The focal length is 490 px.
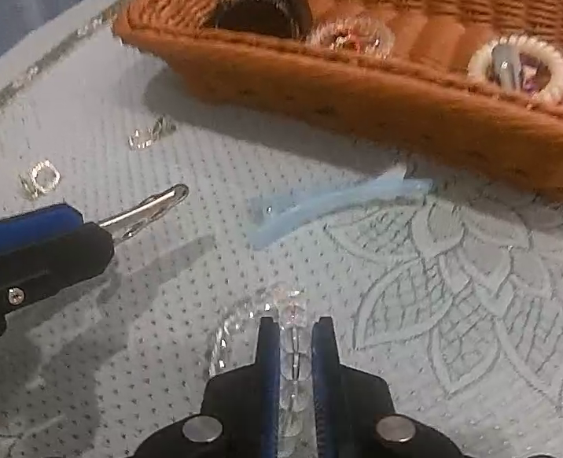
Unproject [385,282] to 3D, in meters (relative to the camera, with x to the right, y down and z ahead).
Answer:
(0.040, 0.021, 0.182)

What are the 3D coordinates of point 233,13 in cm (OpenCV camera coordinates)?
(-2.6, -11.5, 24.1)

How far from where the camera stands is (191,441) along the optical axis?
0.253ft

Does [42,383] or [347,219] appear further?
[347,219]

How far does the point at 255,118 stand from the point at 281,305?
0.120 meters

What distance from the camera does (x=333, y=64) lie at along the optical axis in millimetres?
177

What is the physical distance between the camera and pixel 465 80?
0.522ft

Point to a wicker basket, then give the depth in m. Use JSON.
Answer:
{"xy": [456, 100], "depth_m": 0.157}

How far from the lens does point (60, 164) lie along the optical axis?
0.854 feet

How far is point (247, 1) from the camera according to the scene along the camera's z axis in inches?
9.34

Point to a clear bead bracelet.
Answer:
(290,377)

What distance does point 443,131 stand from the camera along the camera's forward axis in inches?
7.54

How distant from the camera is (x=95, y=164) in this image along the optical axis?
254 mm

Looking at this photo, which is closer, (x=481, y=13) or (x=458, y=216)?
(x=458, y=216)

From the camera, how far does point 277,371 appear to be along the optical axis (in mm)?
100

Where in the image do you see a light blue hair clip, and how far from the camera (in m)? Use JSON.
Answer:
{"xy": [330, 202], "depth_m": 0.200}

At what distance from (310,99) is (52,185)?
14.7cm

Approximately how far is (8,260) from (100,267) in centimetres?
3.3

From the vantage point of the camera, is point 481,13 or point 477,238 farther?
point 481,13

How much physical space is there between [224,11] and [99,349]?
0.592 ft
